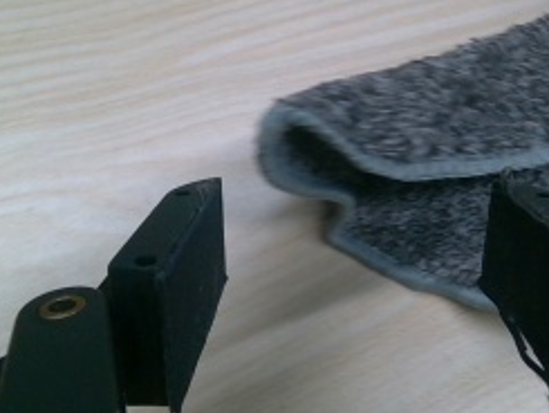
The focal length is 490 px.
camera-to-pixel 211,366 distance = 13 centimeters
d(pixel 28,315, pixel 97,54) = 13 centimeters
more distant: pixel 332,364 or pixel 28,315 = Pixel 332,364
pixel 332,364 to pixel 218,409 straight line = 3 centimeters
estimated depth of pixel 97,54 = 17 centimeters
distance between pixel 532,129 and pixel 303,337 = 10 centimeters
